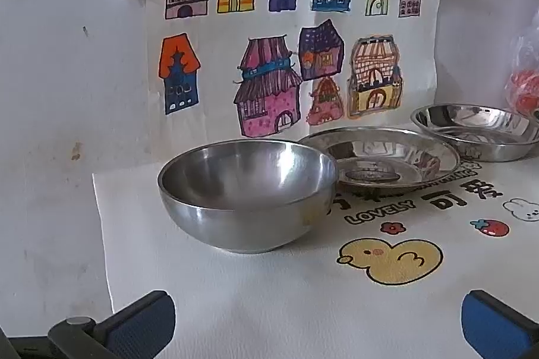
In this image, is the steel bowl narrower than 0.046 m? -> No.
What is the depth value of the steel bowl? -> 0.332 m.
